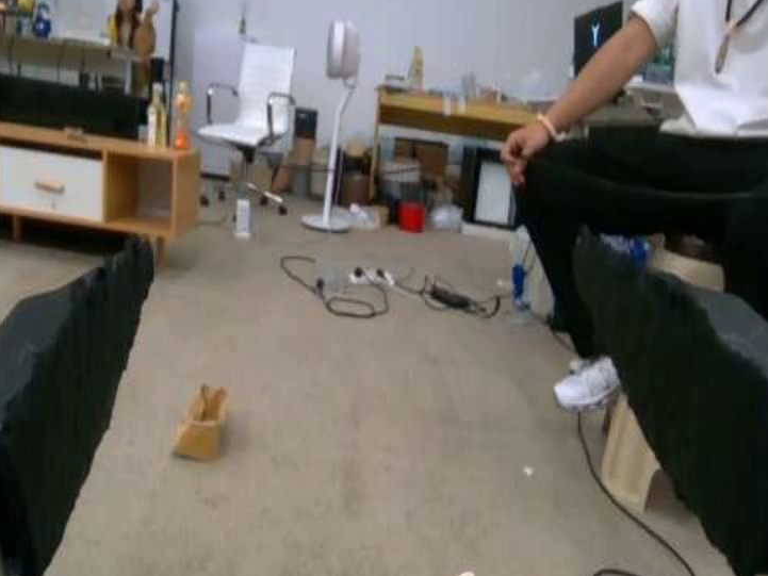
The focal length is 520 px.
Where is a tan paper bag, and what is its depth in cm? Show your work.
Position in the image: (202, 422)
Opposite edges: (184, 418), (224, 427)
Size in the image = √((224 - 184)² + (427 - 418)²) = 41 px
Physical size ≈ 8.5 cm
Distance from the camera = focal length × physical size / size in the image = 520 × 8.5 / 41 = 107.8 cm
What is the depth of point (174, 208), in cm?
200.4
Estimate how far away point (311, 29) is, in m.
4.645
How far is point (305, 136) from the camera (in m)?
4.391
